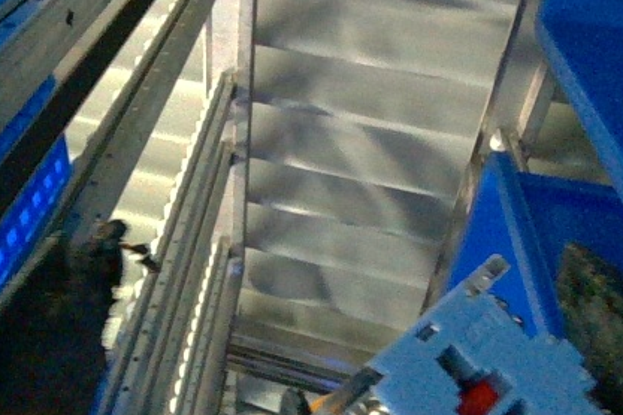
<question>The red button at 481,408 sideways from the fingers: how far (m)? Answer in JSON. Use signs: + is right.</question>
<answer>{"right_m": 0.019}</answer>
